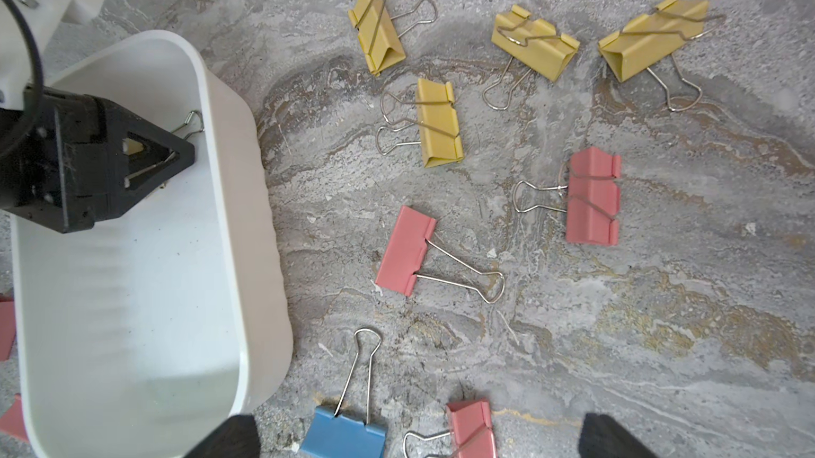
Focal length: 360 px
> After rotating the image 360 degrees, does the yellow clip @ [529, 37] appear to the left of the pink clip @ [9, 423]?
no
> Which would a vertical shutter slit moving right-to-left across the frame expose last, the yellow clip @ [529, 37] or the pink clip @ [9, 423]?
the pink clip
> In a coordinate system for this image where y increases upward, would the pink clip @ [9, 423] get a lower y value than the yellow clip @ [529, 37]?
yes
